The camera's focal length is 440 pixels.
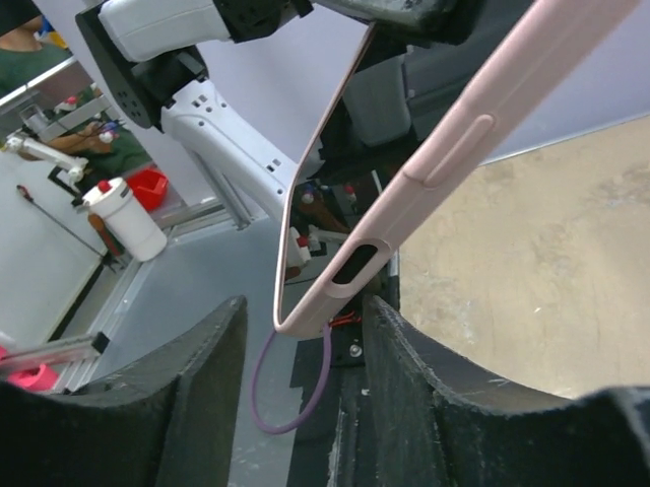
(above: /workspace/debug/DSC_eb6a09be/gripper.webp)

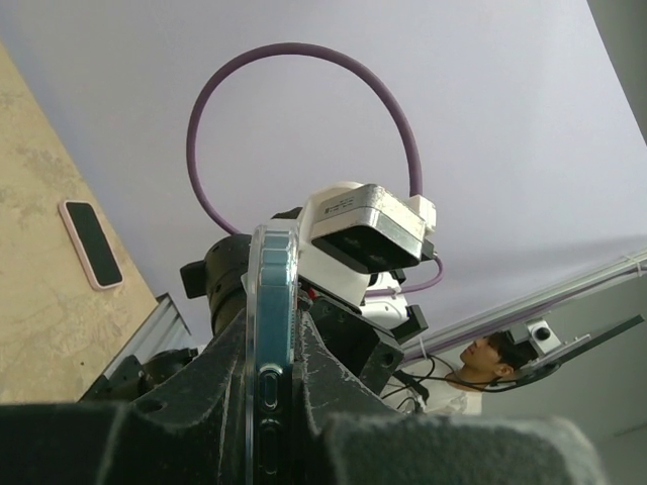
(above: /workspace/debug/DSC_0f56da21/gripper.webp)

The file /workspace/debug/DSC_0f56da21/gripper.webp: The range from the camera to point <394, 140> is 765 mm.
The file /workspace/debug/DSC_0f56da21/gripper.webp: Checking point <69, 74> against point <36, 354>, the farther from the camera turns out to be point <69, 74>.
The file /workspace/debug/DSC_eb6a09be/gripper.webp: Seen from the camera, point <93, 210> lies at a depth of 812 mm.
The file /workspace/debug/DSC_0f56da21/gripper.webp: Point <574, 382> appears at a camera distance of 2666 mm.
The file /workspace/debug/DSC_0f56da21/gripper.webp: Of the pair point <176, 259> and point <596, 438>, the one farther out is point <596, 438>.
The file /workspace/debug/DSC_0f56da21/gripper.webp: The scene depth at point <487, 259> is 826 mm.
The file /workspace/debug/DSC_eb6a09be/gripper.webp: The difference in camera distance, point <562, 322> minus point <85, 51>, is -378 mm.
